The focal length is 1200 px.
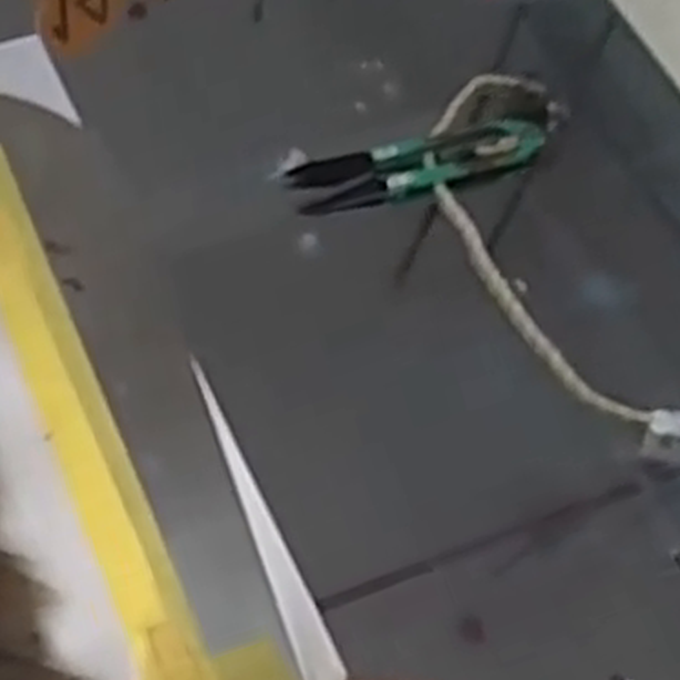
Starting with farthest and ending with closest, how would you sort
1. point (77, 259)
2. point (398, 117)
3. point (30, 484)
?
point (398, 117)
point (77, 259)
point (30, 484)

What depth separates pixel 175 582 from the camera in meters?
0.403

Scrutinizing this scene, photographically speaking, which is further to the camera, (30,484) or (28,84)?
(28,84)

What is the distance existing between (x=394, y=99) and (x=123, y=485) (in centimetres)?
21.7

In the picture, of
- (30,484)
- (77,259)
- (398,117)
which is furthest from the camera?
(398,117)

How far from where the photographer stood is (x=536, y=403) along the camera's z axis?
18.95 inches

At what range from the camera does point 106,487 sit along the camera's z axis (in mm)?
416

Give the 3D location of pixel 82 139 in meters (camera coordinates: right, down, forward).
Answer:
(-0.105, -0.082, 0.488)

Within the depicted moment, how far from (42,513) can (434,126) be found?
236 mm

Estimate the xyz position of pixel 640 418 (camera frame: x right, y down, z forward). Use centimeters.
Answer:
(11.0, 3.0, 47.0)

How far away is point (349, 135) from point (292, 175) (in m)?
0.038

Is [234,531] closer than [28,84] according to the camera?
Yes

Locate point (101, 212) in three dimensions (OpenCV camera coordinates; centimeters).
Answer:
(-9.4, -5.0, 46.7)

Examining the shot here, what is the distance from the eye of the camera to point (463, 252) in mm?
500

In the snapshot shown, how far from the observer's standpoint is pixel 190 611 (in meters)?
0.398

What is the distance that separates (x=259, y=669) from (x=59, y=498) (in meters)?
0.091

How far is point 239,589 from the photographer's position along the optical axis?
410 millimetres

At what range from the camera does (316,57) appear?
0.527 meters

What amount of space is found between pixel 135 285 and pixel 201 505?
0.303 ft

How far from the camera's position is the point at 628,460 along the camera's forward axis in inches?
18.27

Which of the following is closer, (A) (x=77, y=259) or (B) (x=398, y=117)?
(A) (x=77, y=259)

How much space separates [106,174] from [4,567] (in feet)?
0.557

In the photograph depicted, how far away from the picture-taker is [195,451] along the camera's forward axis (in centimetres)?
42.9
